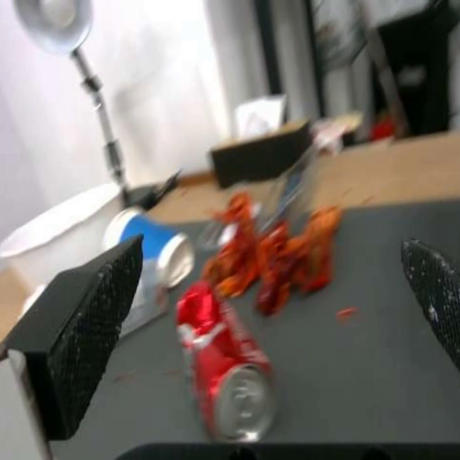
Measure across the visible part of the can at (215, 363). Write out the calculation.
Physical size: about 6.6 cm
Edge pixels: (190, 370), (262, 351)
Size in the image = sqrt((262 - 190)^2 + (370 - 351)^2) = 74 px
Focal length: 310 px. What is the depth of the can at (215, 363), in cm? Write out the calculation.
Depth = focal length * physical size / size in the image = 310 * 6.6 / 74 = 27.6 cm
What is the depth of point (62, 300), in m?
0.084
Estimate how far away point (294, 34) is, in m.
1.181
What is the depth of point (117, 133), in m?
1.004
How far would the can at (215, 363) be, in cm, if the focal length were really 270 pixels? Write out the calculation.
Depth = focal length * physical size / size in the image = 270 * 6.6 / 74 = 24.1 cm
